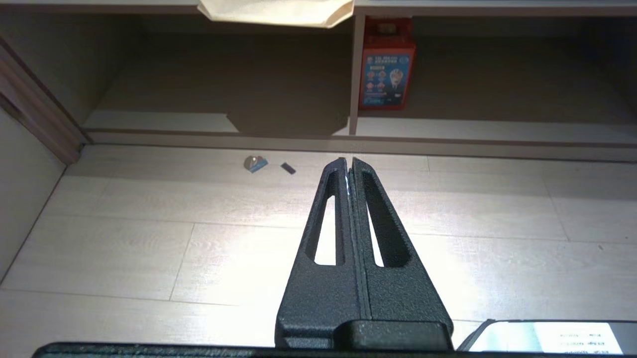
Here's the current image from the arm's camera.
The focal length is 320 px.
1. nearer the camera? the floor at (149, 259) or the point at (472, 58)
floor at (149, 259)
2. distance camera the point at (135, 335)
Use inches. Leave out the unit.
26.5
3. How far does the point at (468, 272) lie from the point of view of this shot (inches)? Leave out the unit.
28.9
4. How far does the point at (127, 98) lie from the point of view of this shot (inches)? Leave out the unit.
39.3
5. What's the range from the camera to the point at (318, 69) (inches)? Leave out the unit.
41.1
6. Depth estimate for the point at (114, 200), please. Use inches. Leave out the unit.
34.3
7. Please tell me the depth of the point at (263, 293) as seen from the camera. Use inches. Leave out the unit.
28.3
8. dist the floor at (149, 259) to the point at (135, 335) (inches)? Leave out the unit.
6.7
